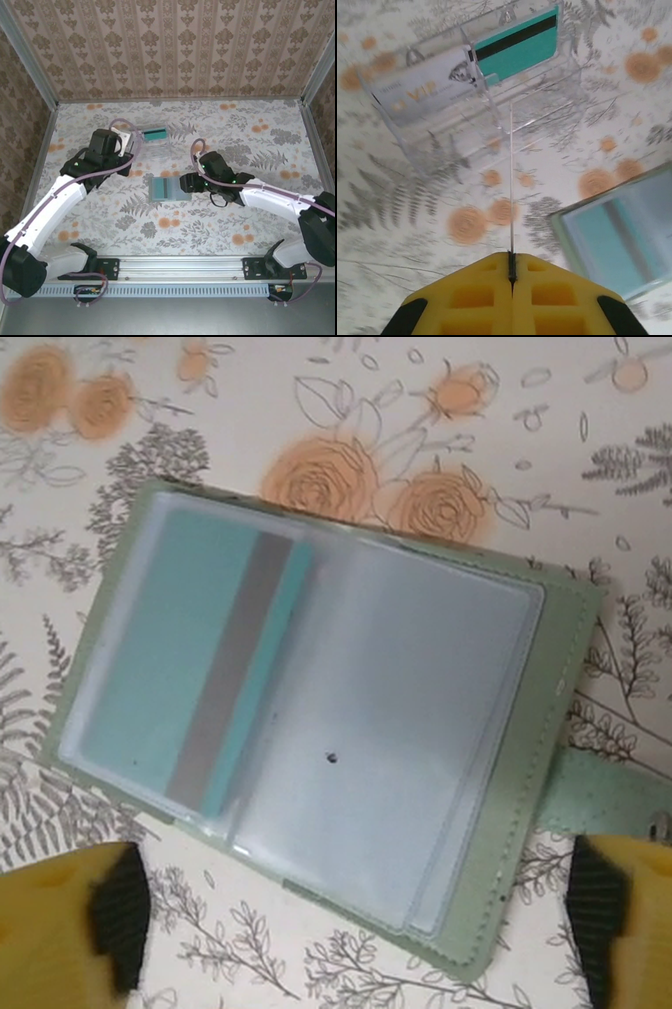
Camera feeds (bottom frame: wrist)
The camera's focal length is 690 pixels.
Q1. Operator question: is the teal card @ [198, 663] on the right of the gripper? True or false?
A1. False

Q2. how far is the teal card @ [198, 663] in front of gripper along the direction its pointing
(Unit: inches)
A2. 4.6 inches

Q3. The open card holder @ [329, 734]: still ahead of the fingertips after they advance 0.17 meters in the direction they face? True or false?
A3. False

